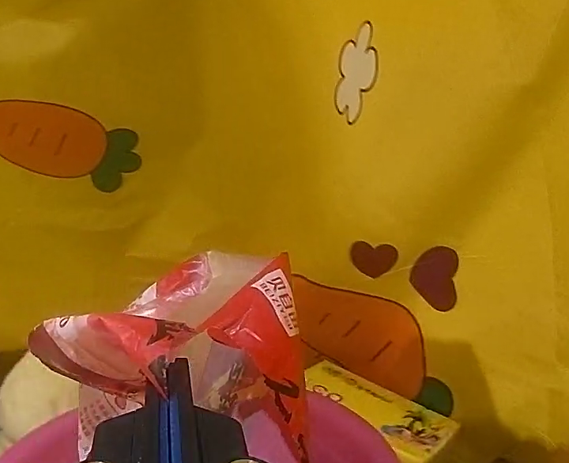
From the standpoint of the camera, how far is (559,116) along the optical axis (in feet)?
0.798

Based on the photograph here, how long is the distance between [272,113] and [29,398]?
328 mm

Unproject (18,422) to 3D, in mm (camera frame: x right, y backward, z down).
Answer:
(-221, -349, 165)

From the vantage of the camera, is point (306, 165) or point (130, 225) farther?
point (130, 225)

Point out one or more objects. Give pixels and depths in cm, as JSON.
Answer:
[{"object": "cream plush ball", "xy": [34, 391], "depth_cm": 35.9}, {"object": "pink plastic bowl", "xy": [350, 446], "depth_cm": 26.7}, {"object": "yellow box", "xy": [390, 407], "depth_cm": 36.8}]

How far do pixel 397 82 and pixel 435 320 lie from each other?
17.5 centimetres

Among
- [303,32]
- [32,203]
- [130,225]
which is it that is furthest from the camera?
[130,225]

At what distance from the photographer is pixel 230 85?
0.455m

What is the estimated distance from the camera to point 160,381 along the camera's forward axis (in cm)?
11.4

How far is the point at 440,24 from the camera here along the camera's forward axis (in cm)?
27.4

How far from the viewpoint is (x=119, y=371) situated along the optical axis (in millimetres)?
129

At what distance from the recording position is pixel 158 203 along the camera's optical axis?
19.79 inches

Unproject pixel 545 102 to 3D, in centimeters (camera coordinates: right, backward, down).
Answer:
(15.4, -24.6, -7.3)

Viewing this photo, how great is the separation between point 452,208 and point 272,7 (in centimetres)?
22.5

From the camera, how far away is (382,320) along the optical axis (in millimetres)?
397

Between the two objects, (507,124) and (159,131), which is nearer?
(507,124)

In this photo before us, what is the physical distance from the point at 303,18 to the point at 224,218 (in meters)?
0.225

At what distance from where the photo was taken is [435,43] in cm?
28.1
